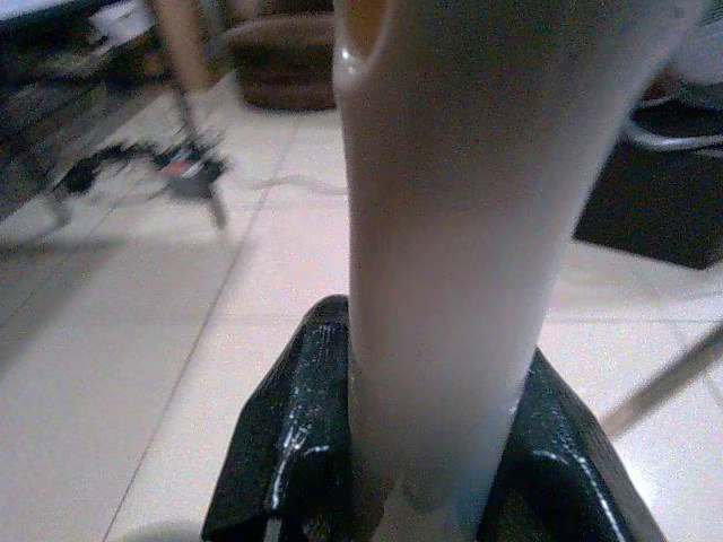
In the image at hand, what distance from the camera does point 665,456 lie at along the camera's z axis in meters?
0.760

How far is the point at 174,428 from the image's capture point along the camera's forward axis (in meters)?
0.868

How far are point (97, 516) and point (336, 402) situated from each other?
92.3 centimetres

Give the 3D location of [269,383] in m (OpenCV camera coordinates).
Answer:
(-0.014, 0.017, 0.069)

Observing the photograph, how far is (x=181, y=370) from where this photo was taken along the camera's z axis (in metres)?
0.962

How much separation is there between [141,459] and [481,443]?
93.8 cm

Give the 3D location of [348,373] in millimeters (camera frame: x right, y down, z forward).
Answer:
(-2, 13, 60)

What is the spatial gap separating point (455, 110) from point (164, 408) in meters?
0.985

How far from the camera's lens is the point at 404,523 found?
0.060 m

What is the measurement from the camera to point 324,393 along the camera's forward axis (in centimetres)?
6.0

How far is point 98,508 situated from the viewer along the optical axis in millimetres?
773

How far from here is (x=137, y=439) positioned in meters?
0.855

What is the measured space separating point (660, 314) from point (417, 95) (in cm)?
113.4

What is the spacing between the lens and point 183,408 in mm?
898

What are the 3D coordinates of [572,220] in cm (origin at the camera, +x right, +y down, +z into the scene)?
(2.6, -0.6, 5.7)

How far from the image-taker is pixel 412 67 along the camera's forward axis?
0.160 ft
